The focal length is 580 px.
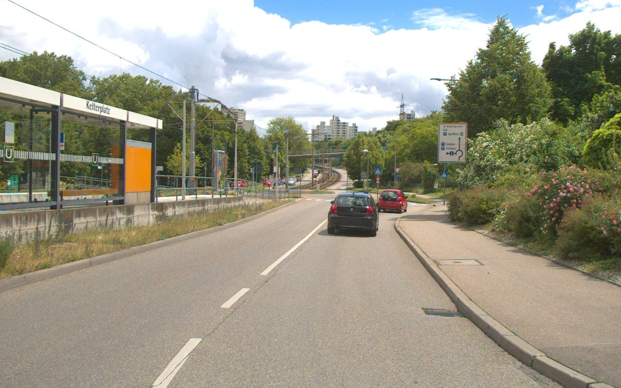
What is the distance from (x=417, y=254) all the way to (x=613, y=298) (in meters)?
6.80

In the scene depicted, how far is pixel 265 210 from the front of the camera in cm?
3118

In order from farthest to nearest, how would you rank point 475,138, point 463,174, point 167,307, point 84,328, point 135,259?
point 475,138
point 463,174
point 135,259
point 167,307
point 84,328

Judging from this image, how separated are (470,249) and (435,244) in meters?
1.47

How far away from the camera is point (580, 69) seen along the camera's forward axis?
130 feet

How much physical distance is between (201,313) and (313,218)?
70.9ft

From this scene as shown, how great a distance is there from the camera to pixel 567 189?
532 inches

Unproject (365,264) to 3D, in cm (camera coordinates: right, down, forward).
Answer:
(118, 143, 1244)

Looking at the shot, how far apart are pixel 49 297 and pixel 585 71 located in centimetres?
4031

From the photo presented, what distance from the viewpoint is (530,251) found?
13.5 m

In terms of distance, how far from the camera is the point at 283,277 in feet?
34.0

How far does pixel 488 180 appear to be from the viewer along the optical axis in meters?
26.0

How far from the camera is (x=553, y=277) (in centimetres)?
988

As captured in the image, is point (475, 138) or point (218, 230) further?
point (475, 138)

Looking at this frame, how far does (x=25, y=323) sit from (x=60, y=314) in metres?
0.56

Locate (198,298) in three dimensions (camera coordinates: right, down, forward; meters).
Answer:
(-1.55, 1.38, 8.05)

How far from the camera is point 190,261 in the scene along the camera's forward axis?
12.0 meters

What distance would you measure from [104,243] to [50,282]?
178 inches

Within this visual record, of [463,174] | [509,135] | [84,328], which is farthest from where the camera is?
[463,174]

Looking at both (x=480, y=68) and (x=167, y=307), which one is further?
(x=480, y=68)

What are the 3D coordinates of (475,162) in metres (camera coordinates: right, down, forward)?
(7.71, -1.41, 27.04)

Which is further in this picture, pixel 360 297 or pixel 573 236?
pixel 573 236

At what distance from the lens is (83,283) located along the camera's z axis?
351 inches
